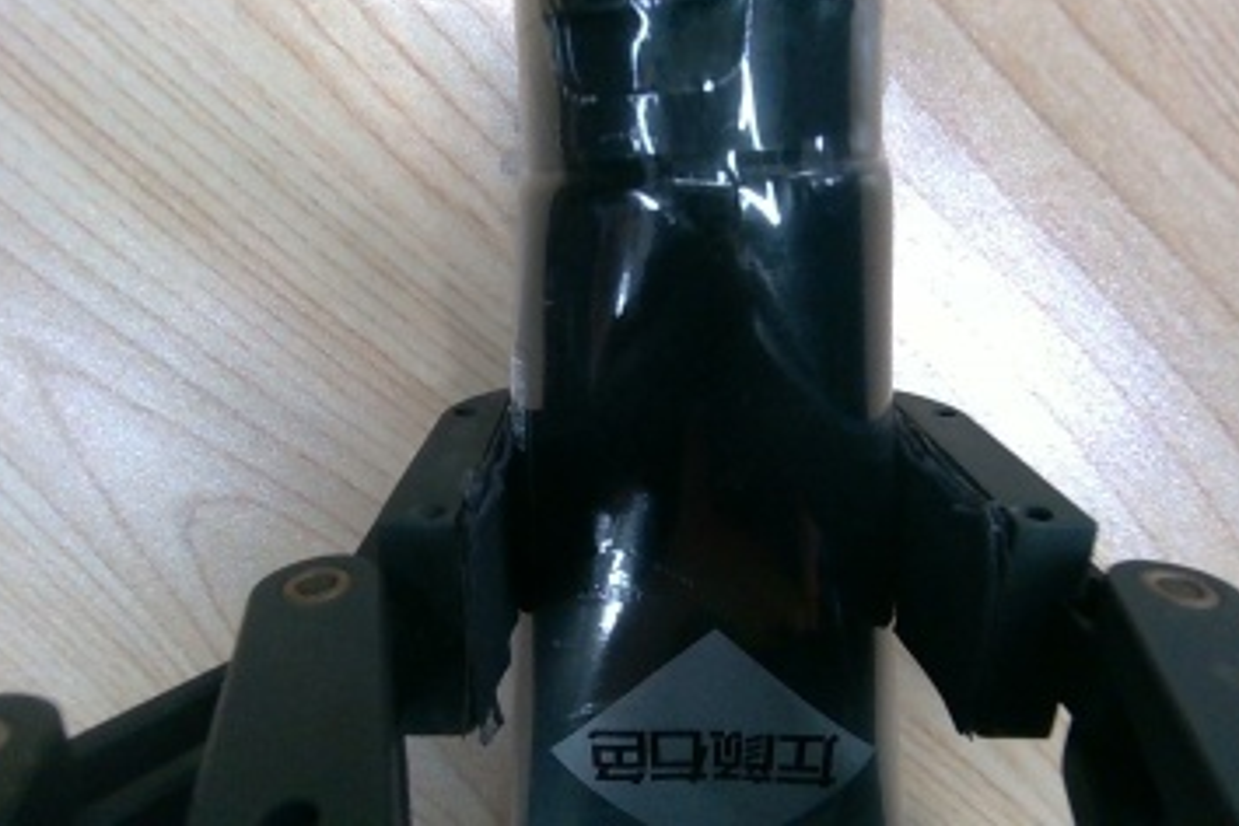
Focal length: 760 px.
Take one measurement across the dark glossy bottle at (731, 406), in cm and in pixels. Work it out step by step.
True size ≈ 3.6 cm
Edge pixels: (516, 406), (883, 406)
Size in the image = 883 - 516 = 367 px
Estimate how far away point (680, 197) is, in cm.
6.4
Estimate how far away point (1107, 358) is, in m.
0.108
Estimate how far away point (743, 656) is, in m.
0.074
